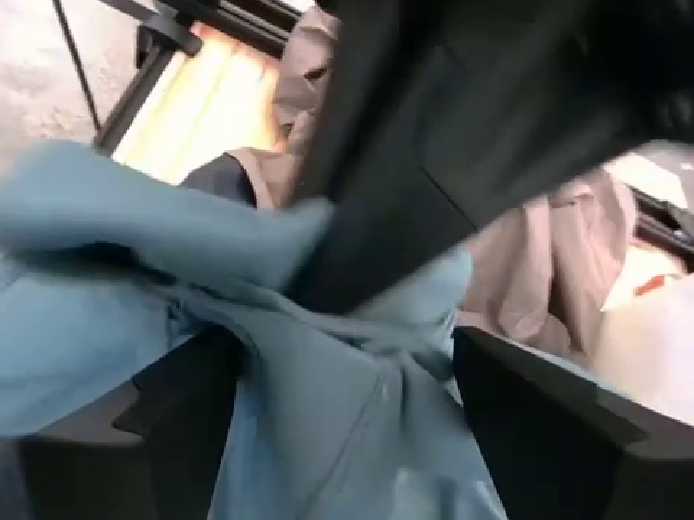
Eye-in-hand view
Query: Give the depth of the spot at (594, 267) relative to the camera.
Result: 386 millimeters.
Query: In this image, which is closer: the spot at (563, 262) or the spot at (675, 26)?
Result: The spot at (675, 26).
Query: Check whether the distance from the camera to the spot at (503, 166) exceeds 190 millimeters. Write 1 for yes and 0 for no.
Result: 0
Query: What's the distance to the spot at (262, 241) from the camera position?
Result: 85 millimeters.
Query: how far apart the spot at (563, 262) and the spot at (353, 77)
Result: 339 millimeters.
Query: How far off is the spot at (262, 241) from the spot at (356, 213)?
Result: 18 millimeters.
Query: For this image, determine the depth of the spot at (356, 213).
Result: 85 millimeters.
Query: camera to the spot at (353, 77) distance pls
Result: 81 millimeters.
